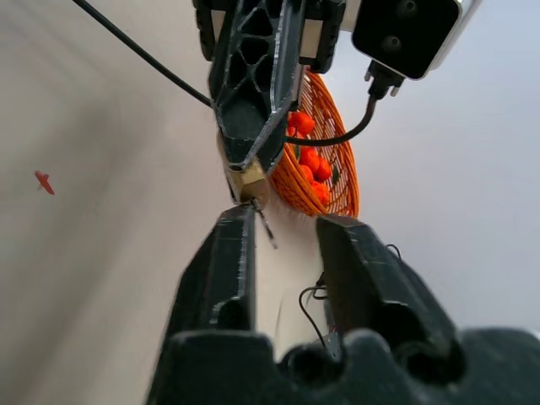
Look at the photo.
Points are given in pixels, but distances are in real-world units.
The vector from the point at x=111, y=300 to the point at x=82, y=170 has a length of 4 inches.
Measured from the camera, the farther of the point at x=254, y=126 and the point at x=18, y=332 is the point at x=18, y=332.
The camera sees the point at x=82, y=170 at a depth of 9 inches.
The image puts the point at x=205, y=27 at a depth of 5 inches.
Seen from the camera, the point at x=322, y=20 lies at a depth of 6 inches.
